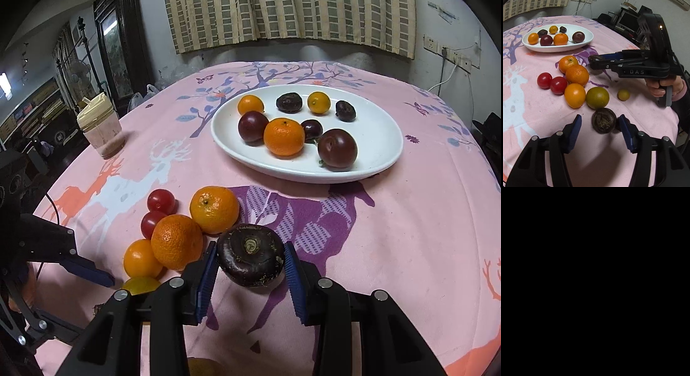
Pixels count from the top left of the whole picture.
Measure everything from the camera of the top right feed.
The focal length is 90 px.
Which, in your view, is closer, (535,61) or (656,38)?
(656,38)

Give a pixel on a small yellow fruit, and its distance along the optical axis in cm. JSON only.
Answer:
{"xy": [623, 94], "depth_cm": 16.8}

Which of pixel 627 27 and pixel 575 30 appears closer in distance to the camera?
pixel 575 30

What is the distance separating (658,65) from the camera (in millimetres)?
101

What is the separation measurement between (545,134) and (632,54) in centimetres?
22.6

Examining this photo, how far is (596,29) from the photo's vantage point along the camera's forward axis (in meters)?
0.398

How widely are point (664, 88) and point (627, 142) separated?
151 millimetres

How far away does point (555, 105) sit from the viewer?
0.446 feet

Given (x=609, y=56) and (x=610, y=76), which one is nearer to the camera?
(x=609, y=56)

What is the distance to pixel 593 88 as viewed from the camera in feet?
0.452

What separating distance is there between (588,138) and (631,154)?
0.082 meters

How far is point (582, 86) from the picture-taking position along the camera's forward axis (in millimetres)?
142

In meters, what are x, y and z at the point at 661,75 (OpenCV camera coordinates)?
(0.092, -0.027, 0.100)

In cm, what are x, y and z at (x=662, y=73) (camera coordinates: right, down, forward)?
(9.2, -2.9, 9.8)

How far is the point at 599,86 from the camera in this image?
0.617 ft

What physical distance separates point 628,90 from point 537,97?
199mm

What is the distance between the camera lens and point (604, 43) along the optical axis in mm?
315

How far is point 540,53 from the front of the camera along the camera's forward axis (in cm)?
18.7
